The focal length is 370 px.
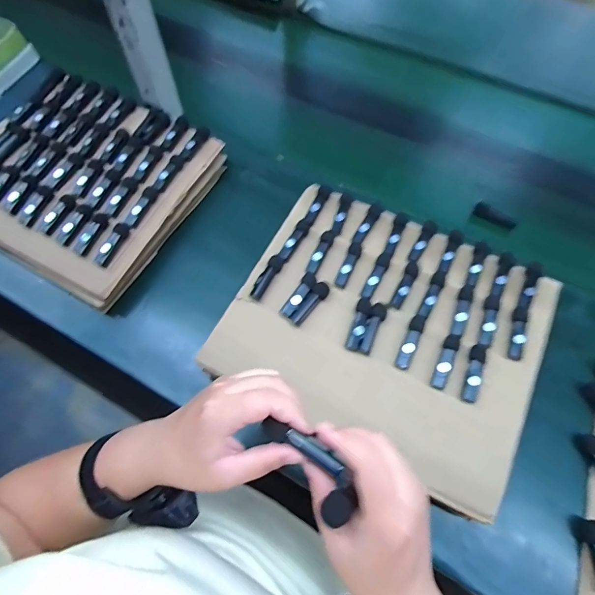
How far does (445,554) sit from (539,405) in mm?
202

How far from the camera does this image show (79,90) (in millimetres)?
604

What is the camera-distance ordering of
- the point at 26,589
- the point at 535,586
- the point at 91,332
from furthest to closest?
the point at 91,332
the point at 535,586
the point at 26,589

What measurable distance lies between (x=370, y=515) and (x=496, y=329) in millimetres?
283

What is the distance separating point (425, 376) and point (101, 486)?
32.8 centimetres

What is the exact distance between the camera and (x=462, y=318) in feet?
1.406

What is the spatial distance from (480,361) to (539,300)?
114 mm

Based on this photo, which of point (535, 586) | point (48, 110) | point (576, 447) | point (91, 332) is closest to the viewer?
point (535, 586)

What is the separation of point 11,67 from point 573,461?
1075 mm

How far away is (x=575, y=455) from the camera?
1.368 feet

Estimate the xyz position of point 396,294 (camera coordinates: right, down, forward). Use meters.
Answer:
(0.120, -0.003, 0.446)

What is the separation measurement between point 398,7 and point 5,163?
1035mm

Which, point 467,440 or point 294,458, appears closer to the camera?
point 294,458

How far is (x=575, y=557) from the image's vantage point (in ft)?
1.240

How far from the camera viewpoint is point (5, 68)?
67.3cm

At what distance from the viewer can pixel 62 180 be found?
53.2 centimetres

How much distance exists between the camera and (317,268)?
466 mm

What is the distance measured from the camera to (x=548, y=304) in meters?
0.442

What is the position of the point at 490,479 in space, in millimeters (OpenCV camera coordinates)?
(195, 183, 370)

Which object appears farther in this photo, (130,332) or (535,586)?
(130,332)

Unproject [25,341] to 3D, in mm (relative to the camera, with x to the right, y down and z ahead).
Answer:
(-891, 144, 1202)

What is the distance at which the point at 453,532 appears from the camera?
38.8 centimetres

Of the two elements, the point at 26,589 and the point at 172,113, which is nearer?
the point at 26,589
